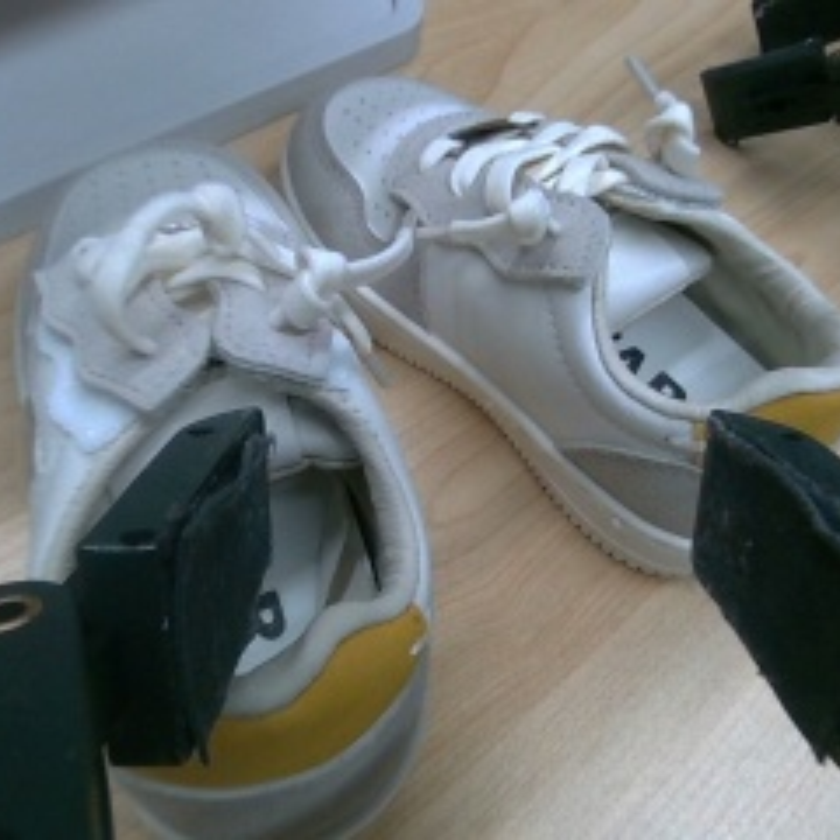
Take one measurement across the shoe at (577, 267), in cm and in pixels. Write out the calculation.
Physical size: about 7.2 cm
Edge pixels: (448, 382), (694, 164)
Size in the image = sqrt((694 - 448)^2 + (382 - 164)^2) = 329 px
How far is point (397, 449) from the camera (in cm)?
12.4
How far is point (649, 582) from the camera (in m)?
0.181
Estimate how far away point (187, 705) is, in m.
0.071
